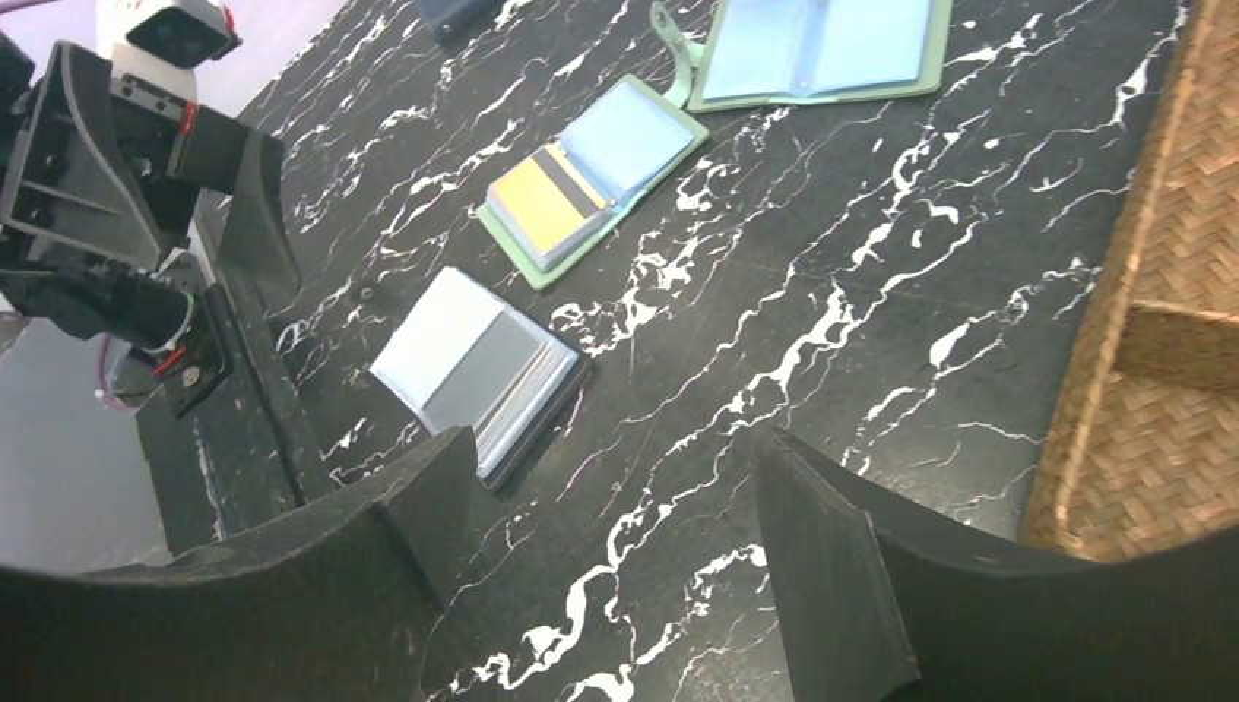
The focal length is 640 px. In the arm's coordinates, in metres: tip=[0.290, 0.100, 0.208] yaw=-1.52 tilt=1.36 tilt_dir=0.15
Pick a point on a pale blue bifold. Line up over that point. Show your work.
Pale blue bifold: at (818, 44)
Spot straight below the gripper: (769, 558)
Error right in the picture ~ 0.072 m
Error up in the picture ~ 0.314 m
Picture right, in the arm's axes = (cos(yaw), sin(yaw)) = (cos(-1.52), sin(-1.52)) = (0.051, -0.999)
Picture up, in the arm's axes = (-sin(yaw), cos(yaw)) = (0.999, 0.051)
Move = error right * picture right + error up * picture up = 0.072 * (0.051, -0.999) + 0.314 * (0.999, 0.051) = (0.317, -0.056) m
New position = tip + move = (0.290, 0.100) + (0.317, -0.056) = (0.607, 0.044) m
Length of the move = sqrt(0.317**2 + (-0.056)**2) = 0.322 m
Lined up already (within 0.02 m)? 0.322 >= 0.02, so no
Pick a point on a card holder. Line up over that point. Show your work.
Card holder: at (592, 176)
Spot straight below the gripper: (769, 558)
Error right in the picture ~ -0.090 m
Error up in the picture ~ 0.262 m
Picture right, in the arm's axes = (cos(yaw), sin(yaw)) = (cos(-1.52), sin(-1.52)) = (0.051, -0.999)
Picture up, in the arm's axes = (-sin(yaw), cos(yaw)) = (0.999, 0.051)
Move = error right * picture right + error up * picture up = -0.090 * (0.051, -0.999) + 0.262 * (0.999, 0.051) = (0.257, 0.103) m
New position = tip + move = (0.290, 0.100) + (0.257, 0.103) = (0.547, 0.203) m
Length of the move = sqrt(0.257**2 + 0.103**2) = 0.277 m
Lined up already (within 0.02 m)? 0.277 >= 0.02, so no
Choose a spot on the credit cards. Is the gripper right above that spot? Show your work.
Credit cards: at (544, 198)
Spot straight below the gripper: (769, 558)
Error right in the picture ~ -0.125 m
Error up in the picture ~ 0.252 m
Picture right, in the arm's axes = (cos(yaw), sin(yaw)) = (cos(-1.52), sin(-1.52)) = (0.051, -0.999)
Picture up, in the arm's axes = (-sin(yaw), cos(yaw)) = (0.999, 0.051)
Move = error right * picture right + error up * picture up = -0.125 * (0.051, -0.999) + 0.252 * (0.999, 0.051) = (0.245, 0.138) m
New position = tip + move = (0.290, 0.100) + (0.245, 0.138) = (0.535, 0.238) m
Length of the move = sqrt(0.245**2 + 0.138**2) = 0.281 m
Lined up (within 0.02 m)? 0.281 >= 0.02, so no
